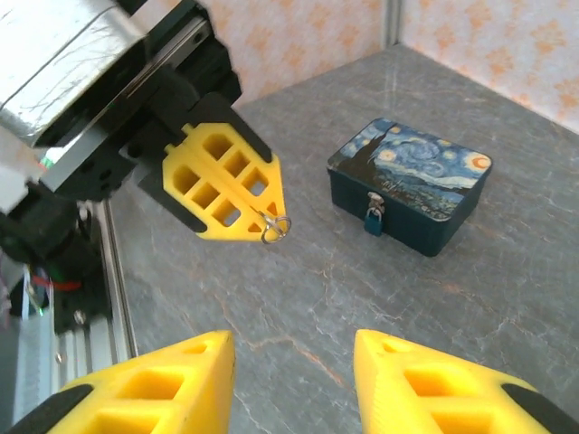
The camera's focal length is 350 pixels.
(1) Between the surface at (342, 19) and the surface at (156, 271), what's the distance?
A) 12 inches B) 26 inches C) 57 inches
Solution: B) 26 inches
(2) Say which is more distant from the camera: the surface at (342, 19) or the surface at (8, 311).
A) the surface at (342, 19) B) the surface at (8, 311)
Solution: A) the surface at (342, 19)
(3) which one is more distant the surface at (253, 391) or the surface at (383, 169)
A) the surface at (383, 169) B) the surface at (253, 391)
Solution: A) the surface at (383, 169)
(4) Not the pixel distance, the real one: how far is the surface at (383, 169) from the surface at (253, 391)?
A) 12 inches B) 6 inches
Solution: A) 12 inches
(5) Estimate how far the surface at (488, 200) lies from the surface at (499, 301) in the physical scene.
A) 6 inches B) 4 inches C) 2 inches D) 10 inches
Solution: A) 6 inches
